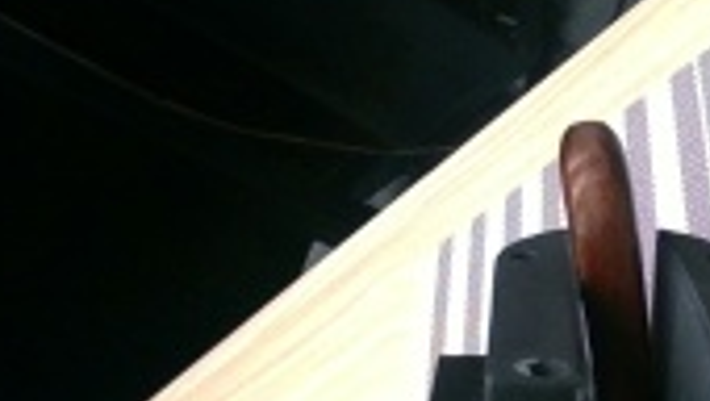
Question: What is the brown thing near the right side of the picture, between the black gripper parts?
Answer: It is a smooth, rounded, reddish-brown piece that looks like wood.

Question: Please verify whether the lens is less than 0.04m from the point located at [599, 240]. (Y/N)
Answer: N.

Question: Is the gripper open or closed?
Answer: The gripper is at least partly open, with its black fingers on either side of the brown object.

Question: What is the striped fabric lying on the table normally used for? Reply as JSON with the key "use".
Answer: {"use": "protecting or decorating a table, as a placemat or cloth"}

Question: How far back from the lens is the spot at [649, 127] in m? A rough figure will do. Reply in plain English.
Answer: The camera is 0.3m from the spot at [649, 127].

